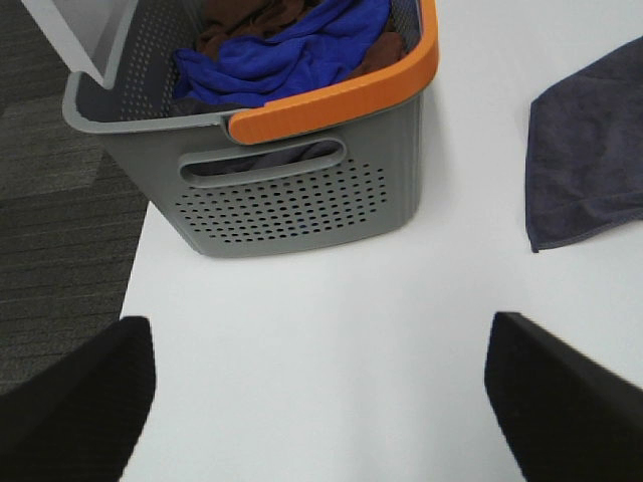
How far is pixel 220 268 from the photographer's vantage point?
0.48m

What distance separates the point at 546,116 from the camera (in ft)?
1.66

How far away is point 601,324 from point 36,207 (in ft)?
5.71

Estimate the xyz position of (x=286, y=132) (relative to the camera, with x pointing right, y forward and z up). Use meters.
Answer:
(-0.021, 0.319, 0.056)

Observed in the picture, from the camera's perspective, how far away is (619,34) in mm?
564

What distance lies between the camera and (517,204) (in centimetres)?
46.0

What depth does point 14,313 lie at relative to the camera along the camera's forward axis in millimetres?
1430

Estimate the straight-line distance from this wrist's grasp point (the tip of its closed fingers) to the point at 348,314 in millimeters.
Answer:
314

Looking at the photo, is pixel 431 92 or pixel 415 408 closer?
pixel 415 408

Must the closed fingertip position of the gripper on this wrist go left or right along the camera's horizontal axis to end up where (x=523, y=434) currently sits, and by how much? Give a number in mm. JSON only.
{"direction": "right", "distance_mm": 42}

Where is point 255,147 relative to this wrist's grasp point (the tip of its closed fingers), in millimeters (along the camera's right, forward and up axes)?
(-43, 211, 80)

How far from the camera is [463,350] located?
393 millimetres

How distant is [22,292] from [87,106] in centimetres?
134.1

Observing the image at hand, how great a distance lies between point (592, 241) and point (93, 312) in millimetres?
1297

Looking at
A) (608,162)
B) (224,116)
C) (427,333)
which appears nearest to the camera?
(224,116)

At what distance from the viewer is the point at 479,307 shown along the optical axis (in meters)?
0.41

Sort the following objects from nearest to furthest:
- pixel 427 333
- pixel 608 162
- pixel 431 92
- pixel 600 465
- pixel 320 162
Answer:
pixel 600 465 < pixel 320 162 < pixel 427 333 < pixel 608 162 < pixel 431 92

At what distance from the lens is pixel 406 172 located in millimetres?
399

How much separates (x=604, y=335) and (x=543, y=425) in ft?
1.10

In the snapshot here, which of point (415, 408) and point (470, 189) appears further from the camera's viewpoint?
point (470, 189)

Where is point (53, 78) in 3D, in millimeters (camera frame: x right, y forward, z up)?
(-1104, 2081, 584)

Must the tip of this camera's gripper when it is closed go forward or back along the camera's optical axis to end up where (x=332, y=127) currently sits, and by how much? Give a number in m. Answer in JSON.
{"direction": "forward", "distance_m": 0.210}

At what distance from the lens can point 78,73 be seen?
14.71 inches

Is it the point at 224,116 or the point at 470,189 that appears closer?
the point at 224,116

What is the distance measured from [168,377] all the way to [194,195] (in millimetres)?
162

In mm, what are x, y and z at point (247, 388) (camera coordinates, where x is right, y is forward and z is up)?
(-59, 409, -139)

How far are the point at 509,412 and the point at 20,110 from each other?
7.536ft
